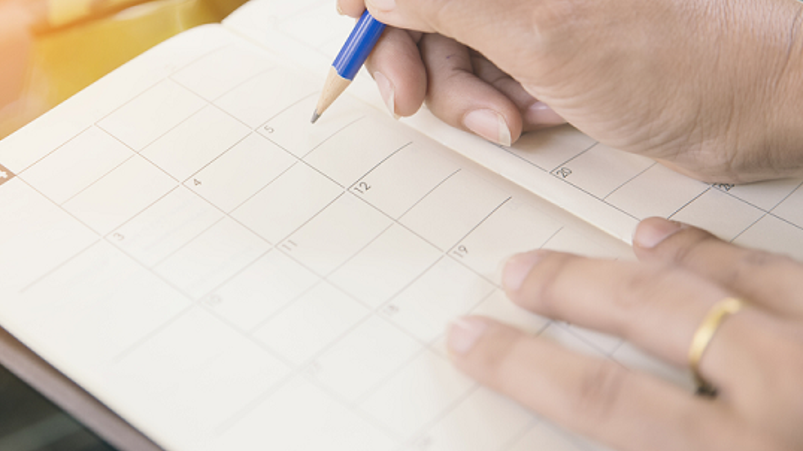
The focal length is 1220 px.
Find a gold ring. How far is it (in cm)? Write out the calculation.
Position in the image: (708, 336)
Edge pixels: (697, 392), (724, 297)
Size in the image = sqrt((724 - 697)**2 + (392 - 297)**2) = 99 px
Actual size ~ 2.0 cm
Distance = focal length * actual size / size in the image = 1220 * 2.0 / 99 = 24.6 cm
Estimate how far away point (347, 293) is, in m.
0.28
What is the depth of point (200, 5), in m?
0.38
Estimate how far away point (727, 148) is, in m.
0.30
